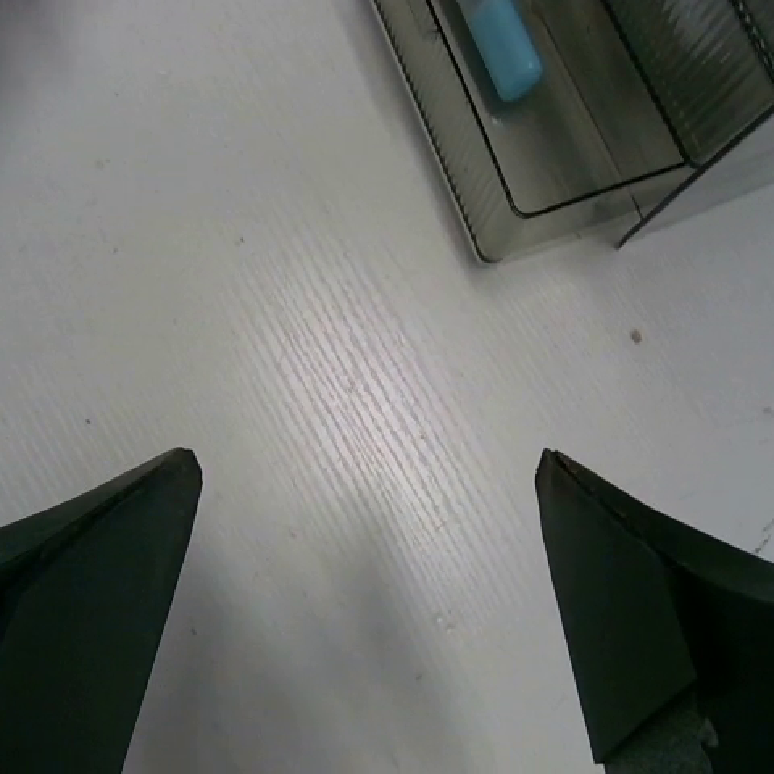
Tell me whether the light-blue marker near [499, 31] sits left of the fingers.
no
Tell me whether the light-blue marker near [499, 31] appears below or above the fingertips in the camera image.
above
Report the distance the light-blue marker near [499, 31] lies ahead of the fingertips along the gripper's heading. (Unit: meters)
~0.231 meters
